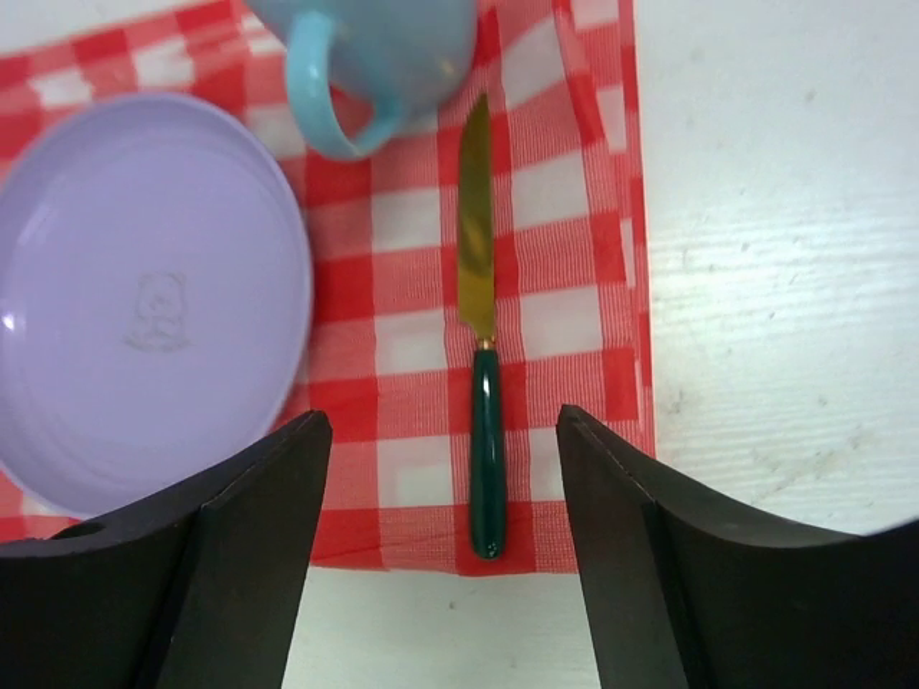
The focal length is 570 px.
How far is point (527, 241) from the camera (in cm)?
22.7
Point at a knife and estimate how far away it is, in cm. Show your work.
Location: (483, 361)
Edges: (469, 116), (489, 559)
Size in pixels = √((489 − 469)² + (559 − 116)²) = 443 px
Real size ≈ 18.3 cm
Distance = focal length × real size ÷ size in pixels = 570 × 18.3 ÷ 443 = 23.5 cm
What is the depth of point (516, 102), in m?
0.23
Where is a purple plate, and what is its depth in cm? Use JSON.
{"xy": [144, 302], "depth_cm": 27.8}
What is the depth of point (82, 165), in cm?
28.3
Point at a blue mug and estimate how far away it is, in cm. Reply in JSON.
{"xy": [374, 59], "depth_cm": 19.4}
